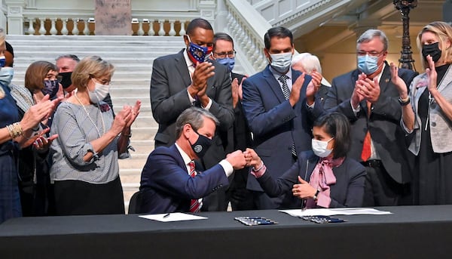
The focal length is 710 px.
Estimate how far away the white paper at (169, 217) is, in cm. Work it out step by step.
Edges: (138, 215), (207, 217)
Actual span ~ 31.8 cm
Apparent span = sqrt((207 - 138)**2 + (217 - 215)**2) = 69 px
Distance = focal length * actual span / apparent span = 710 * 31.8 / 69 = 327.2 cm
